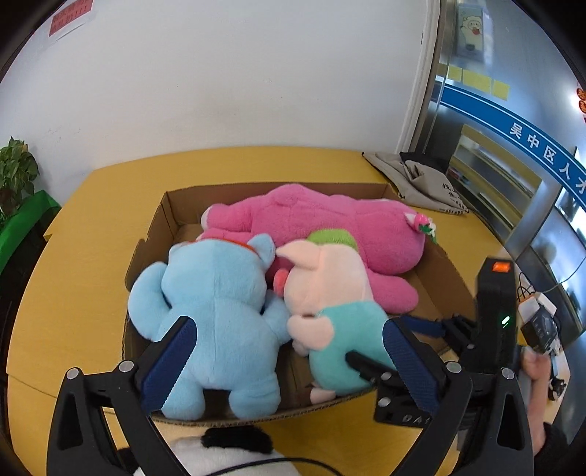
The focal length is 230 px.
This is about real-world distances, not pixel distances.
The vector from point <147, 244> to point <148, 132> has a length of 0.62 m.
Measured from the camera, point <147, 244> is 0.26 m away.
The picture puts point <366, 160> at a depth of 0.78 m.
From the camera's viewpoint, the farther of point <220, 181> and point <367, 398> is point <220, 181>.
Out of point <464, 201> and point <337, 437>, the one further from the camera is point <464, 201>.
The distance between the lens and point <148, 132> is 0.60 m.
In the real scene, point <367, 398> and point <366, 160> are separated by 0.79 m, point to point.
